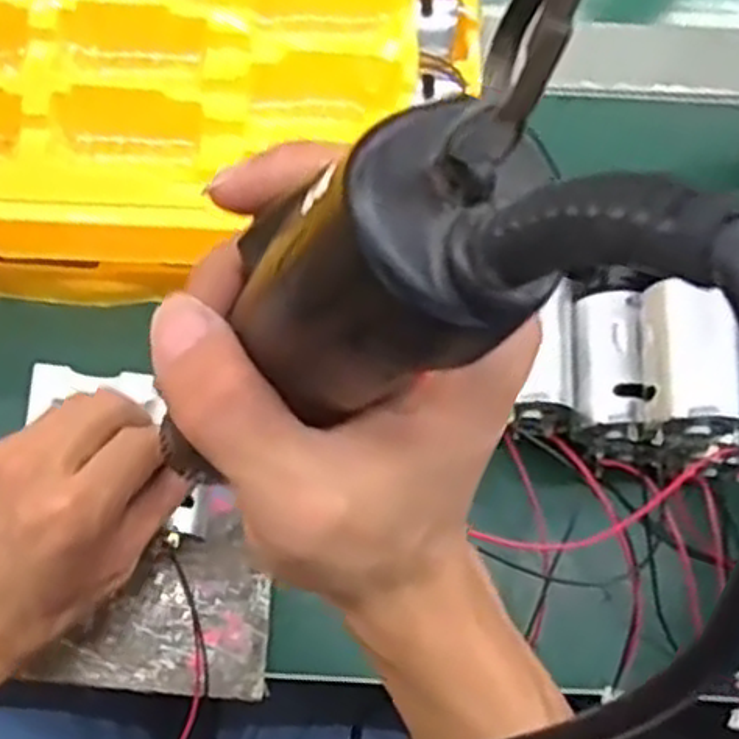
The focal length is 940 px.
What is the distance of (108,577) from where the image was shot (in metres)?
0.333

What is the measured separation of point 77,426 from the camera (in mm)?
320

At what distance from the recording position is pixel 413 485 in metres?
0.205

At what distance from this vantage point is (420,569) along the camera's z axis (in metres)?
0.225

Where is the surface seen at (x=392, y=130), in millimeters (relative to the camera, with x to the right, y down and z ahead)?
(2, -33, 147)

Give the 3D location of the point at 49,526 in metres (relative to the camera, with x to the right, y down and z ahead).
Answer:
(-0.106, 0.052, 0.295)

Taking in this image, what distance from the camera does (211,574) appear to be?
1.345 feet

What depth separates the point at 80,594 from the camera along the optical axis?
32.2cm

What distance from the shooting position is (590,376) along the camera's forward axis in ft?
1.370

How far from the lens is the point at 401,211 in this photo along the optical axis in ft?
0.469

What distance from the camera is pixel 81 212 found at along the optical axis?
418mm
